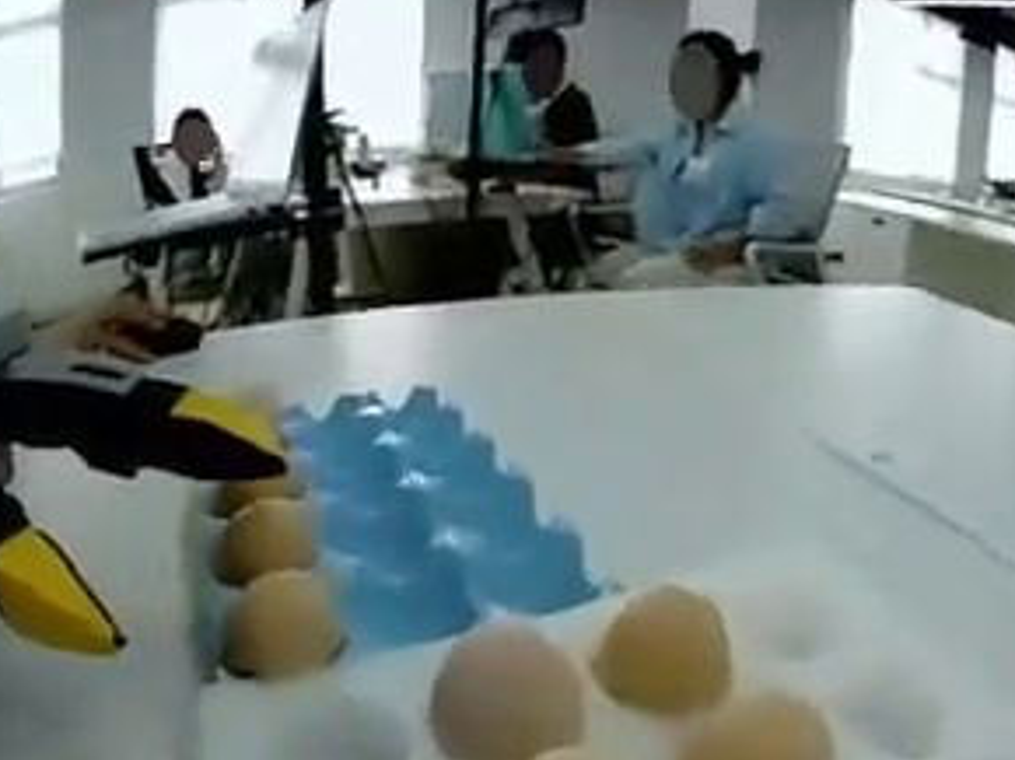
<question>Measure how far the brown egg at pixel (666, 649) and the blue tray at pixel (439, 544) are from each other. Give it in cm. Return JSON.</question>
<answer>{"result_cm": 10.6}</answer>
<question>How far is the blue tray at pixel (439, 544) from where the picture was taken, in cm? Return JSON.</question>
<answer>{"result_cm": 27.4}</answer>
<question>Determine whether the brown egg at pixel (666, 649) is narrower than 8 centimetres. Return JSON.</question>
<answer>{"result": true}</answer>
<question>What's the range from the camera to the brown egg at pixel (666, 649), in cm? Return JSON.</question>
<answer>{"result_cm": 21.0}</answer>
